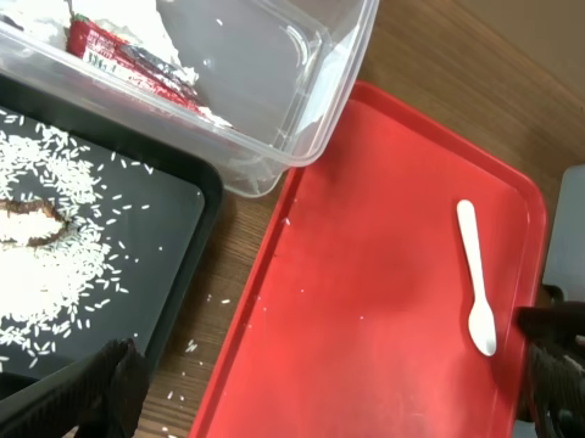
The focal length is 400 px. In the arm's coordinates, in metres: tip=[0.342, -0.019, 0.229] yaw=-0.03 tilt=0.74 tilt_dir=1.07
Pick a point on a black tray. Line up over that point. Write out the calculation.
Black tray: pixel (173, 225)
Where the gripper would land: (217, 314)
Offset right in the picture ≈ -0.038 m
Offset up in the picture ≈ 0.068 m
Picture right, in the arm's axes = (cos(yaw), sin(yaw)) = (cos(-0.03), sin(-0.03)) = (1.000, -0.030)
Picture up, in the arm's axes = (-sin(yaw), cos(yaw)) = (0.030, 1.000)
Move = offset right × picture right + offset up × picture up = -0.038 × (1.000, -0.030) + 0.068 × (0.030, 1.000) = (-0.036, 0.069) m
Goal = tip + move = (0.342, -0.019) + (-0.036, 0.069) = (0.306, 0.050) m
Length of the move = √((-0.036)² + 0.069²) = 0.078 m
Lined up before the move (within 0.02 m)? 0.078 ≥ 0.02, so no
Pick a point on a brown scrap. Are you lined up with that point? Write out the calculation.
Brown scrap: pixel (16, 207)
Where the gripper would land: (217, 314)
Offset right in the picture ≈ -0.132 m
Offset up in the picture ≈ 0.068 m
Picture right, in the arm's axes = (cos(yaw), sin(yaw)) = (cos(-0.03), sin(-0.03)) = (1.000, -0.030)
Picture up, in the arm's axes = (-sin(yaw), cos(yaw)) = (0.030, 1.000)
Move = offset right × picture right + offset up × picture up = -0.132 × (1.000, -0.030) + 0.068 × (0.030, 1.000) = (-0.130, 0.072) m
Goal = tip + move = (0.342, -0.019) + (-0.130, 0.072) = (0.212, 0.053) m
Length of the move = √((-0.130)² + 0.072²) = 0.149 m
Lined up (within 0.02 m)? 0.149 ≥ 0.02, so no
